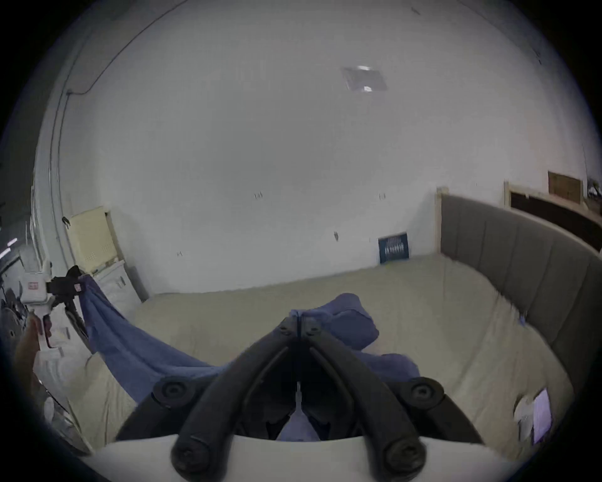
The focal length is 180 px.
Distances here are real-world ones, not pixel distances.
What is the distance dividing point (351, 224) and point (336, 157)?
1.116 feet

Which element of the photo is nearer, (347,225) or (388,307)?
(388,307)

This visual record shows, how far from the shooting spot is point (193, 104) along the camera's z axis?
68.7cm

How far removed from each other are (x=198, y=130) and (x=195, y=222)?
20.66 inches

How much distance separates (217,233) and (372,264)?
87.8 cm

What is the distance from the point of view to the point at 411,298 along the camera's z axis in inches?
22.45

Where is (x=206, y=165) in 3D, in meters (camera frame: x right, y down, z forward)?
(-0.501, -0.404, 0.807)

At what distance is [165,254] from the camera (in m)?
0.993

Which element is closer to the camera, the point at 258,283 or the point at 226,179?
the point at 226,179

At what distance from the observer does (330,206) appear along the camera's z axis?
85.8cm

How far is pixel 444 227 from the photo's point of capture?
729 mm

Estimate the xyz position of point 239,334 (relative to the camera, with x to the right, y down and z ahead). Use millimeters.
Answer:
(-238, 360, 606)

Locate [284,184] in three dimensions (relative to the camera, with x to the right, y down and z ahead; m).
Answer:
(-0.079, -0.273, 0.835)

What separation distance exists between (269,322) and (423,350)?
551 mm

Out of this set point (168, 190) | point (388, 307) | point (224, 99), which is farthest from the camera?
point (168, 190)

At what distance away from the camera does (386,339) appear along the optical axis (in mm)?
446

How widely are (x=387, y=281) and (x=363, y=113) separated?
814 mm

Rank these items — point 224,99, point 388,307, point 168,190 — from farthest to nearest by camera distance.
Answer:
point 168,190, point 224,99, point 388,307

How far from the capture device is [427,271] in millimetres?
681

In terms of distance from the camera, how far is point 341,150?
77.1 cm

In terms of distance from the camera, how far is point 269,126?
2.439ft

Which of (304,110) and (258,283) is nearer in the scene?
(304,110)

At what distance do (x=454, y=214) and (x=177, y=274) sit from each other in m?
1.666
